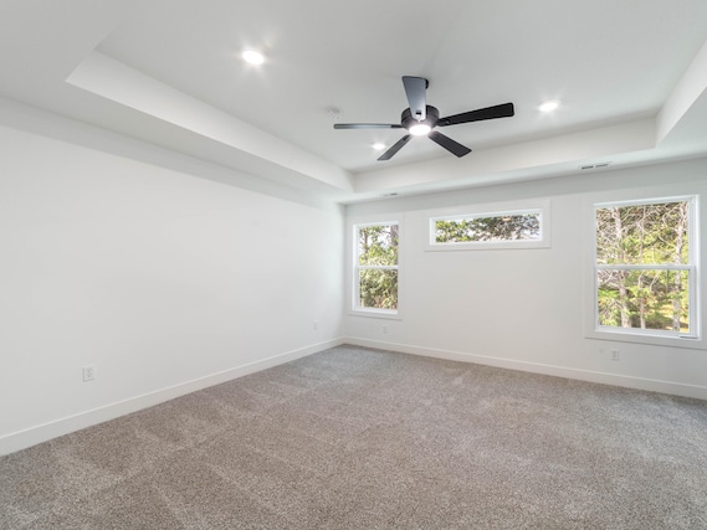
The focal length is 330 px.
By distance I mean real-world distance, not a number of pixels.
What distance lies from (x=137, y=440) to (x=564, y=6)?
12.9 feet

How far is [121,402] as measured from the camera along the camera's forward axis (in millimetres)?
2995

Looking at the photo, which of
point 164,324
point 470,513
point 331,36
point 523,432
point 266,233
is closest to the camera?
point 470,513

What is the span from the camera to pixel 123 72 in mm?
2456

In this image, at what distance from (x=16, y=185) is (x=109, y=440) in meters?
1.97

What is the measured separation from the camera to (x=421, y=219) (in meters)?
4.98

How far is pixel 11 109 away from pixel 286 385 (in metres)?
3.20

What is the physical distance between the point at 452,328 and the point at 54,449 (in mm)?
4182

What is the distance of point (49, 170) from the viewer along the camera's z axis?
2649 millimetres

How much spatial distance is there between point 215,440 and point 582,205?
4402mm

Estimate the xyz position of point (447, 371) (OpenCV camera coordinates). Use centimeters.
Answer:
(119, 133, 413)

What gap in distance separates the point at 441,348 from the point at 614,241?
251 cm

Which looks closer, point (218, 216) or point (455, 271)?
point (218, 216)

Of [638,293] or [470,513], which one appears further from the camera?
[638,293]

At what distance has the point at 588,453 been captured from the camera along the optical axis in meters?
2.26

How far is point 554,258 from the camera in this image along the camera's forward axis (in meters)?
3.96

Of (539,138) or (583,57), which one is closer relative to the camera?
(583,57)

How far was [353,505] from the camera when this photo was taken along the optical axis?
1.82 meters

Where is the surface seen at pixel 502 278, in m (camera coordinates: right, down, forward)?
(1.96, 0.18, 4.30)

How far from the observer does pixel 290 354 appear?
467cm

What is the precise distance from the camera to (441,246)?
4.79 meters

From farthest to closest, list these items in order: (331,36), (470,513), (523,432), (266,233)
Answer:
(266,233) > (523,432) > (331,36) > (470,513)

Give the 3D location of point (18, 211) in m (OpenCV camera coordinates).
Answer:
(-2.40, -0.38, 2.51)
